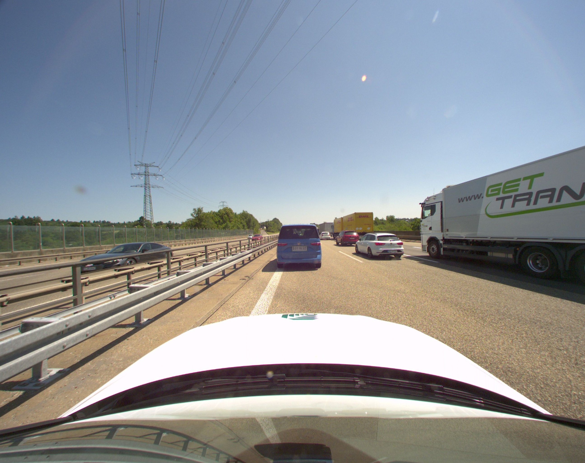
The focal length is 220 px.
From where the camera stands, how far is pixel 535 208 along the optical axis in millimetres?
6850

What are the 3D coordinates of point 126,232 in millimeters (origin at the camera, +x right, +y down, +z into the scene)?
(-23810, 324, 30717)

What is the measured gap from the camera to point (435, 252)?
38.9ft

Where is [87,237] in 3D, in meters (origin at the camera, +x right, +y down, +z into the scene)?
(-23.92, 0.78, 25.03)

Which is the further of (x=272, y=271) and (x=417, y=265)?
(x=417, y=265)

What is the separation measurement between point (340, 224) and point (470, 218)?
30.2 meters

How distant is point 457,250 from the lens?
10.6 m

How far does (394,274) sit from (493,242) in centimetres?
525

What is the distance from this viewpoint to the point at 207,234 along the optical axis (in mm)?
58570

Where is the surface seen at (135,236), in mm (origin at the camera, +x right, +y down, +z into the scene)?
(-23924, 967, 32474)

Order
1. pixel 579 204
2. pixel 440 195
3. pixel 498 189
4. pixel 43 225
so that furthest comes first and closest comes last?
pixel 43 225
pixel 440 195
pixel 498 189
pixel 579 204

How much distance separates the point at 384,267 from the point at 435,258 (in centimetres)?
483

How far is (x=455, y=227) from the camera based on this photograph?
10.3 m

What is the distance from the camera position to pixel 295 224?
9401 millimetres

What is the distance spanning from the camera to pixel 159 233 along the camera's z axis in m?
38.5

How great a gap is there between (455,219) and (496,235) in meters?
2.16

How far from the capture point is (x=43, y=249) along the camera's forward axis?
20.6 metres

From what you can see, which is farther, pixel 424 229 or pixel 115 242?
pixel 115 242

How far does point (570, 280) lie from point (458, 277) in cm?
291

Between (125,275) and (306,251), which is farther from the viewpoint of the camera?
(306,251)

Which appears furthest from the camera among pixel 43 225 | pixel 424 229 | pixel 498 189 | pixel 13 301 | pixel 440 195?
pixel 43 225

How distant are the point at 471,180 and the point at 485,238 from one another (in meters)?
2.47

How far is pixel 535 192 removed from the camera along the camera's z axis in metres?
6.84
